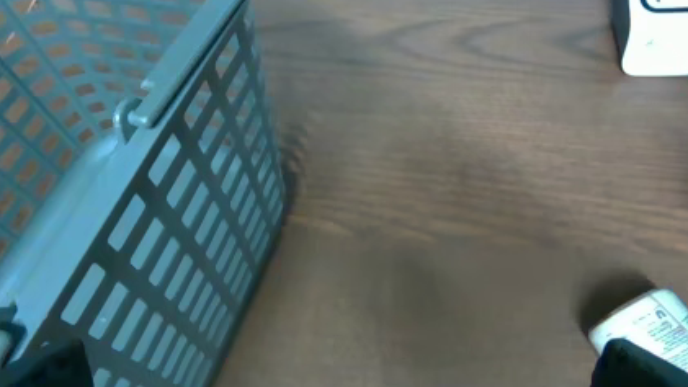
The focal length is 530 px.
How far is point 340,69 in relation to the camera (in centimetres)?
59.9

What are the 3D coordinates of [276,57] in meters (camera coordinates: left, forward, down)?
(0.079, 0.624, -0.160)

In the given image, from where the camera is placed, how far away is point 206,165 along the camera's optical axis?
30.1 centimetres

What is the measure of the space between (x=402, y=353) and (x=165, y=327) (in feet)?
0.654

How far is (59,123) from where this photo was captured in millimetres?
512

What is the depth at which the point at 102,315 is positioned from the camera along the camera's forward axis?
0.812 feet

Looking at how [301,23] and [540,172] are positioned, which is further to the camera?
[301,23]

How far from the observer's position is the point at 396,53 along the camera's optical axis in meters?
0.600

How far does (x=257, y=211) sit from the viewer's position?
40.0 centimetres

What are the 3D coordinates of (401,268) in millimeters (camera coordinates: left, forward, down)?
(-50, 467, 66)

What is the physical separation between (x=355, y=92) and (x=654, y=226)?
314mm

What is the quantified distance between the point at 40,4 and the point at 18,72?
0.229 feet

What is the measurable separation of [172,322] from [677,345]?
318 millimetres

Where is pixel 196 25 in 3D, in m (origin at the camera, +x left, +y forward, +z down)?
(0.068, 0.242, -0.078)

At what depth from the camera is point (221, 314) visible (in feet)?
1.278

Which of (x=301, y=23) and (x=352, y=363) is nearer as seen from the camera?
(x=352, y=363)

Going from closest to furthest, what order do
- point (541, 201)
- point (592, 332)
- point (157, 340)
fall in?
point (157, 340) < point (592, 332) < point (541, 201)

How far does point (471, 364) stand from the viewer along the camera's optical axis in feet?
1.370

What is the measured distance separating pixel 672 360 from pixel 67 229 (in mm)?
355

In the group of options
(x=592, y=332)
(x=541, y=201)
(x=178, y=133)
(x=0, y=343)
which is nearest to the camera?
(x=0, y=343)

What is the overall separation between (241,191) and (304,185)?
169mm

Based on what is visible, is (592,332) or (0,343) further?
(592,332)

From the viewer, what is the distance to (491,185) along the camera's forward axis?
19.56 inches
